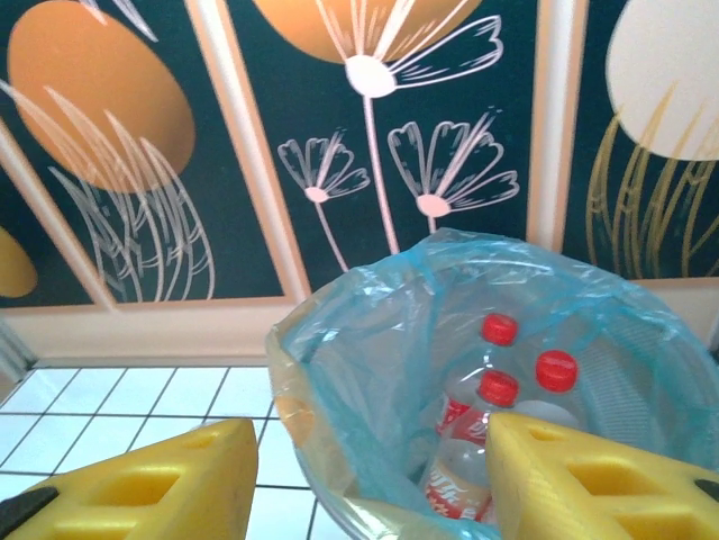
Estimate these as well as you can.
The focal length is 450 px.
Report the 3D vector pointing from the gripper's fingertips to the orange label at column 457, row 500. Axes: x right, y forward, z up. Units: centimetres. 7.8, 26.3, -14.7
